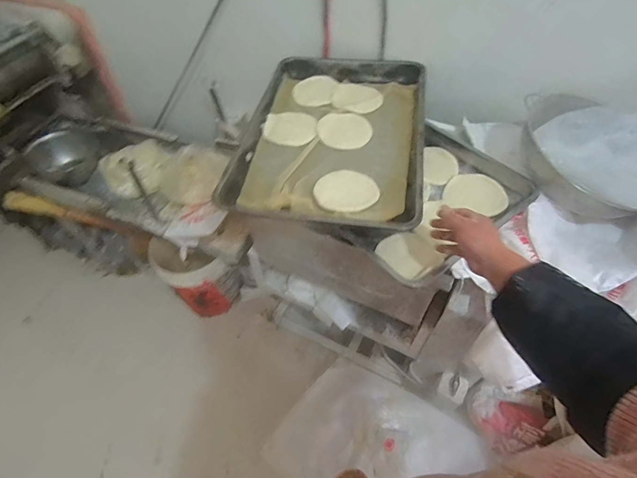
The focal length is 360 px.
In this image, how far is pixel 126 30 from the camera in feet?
3.961

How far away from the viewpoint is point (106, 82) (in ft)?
4.233

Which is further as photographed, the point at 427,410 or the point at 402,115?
the point at 427,410

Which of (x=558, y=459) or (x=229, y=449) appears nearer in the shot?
(x=558, y=459)

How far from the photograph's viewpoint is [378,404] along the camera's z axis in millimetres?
1207

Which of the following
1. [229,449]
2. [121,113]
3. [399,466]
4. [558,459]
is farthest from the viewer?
[121,113]

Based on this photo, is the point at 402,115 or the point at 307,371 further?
the point at 307,371

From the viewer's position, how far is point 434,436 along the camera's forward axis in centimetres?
114.0

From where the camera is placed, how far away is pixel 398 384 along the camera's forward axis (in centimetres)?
123.5

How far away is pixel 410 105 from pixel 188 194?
71.3 cm

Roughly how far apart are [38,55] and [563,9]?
134.4 cm

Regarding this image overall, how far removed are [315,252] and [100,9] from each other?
3.514ft

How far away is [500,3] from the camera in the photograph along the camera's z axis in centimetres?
81.5

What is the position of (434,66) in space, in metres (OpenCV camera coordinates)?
(0.319, -0.473, 1.025)

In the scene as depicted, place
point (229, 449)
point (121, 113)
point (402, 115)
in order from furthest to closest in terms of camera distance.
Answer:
point (121, 113) > point (229, 449) > point (402, 115)

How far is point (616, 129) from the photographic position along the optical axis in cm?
74.0

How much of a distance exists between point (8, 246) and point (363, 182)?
1.712m

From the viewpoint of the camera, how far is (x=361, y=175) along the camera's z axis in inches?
29.19

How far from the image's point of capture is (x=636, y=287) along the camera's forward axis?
2.097 ft

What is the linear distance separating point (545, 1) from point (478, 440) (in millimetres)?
1165

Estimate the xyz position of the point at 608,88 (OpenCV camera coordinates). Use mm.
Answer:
(691, -357, 887)

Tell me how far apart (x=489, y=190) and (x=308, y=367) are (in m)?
0.876

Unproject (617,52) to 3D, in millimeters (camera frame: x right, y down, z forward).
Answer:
(635, -394, 794)
